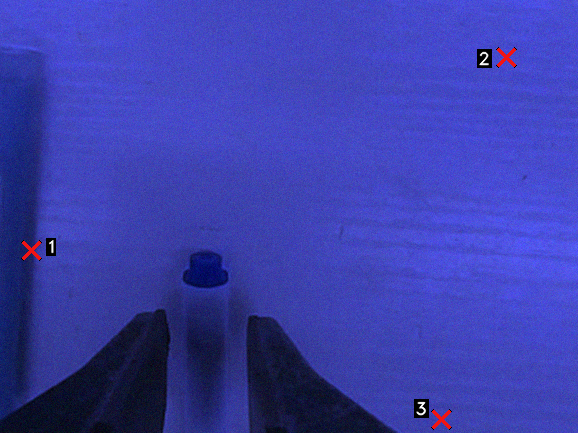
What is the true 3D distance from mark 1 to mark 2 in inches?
4.1 in

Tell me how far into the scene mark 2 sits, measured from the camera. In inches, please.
5.7 in

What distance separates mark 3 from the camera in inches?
6.6 in

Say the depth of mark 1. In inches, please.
5.8 in

